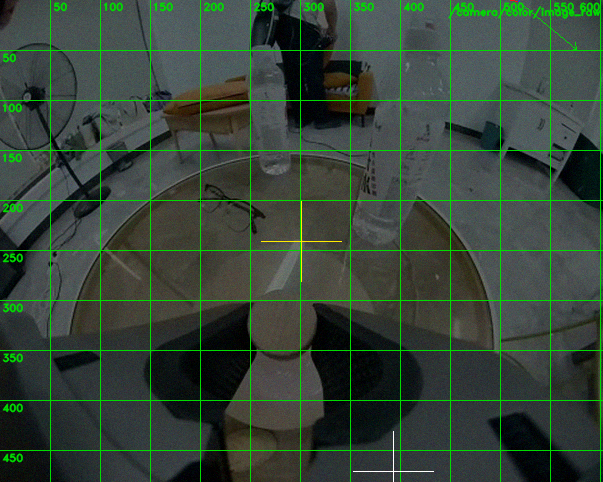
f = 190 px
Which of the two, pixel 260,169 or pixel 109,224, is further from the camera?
pixel 109,224
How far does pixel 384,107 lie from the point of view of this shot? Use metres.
around 0.13 m
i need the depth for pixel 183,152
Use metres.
around 1.58 m
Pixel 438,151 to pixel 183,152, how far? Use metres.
around 2.49 m
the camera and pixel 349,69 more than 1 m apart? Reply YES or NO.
YES
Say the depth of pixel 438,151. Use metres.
around 1.41 m
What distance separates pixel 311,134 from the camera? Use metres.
around 1.62 m
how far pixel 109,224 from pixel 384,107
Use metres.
around 1.64 m
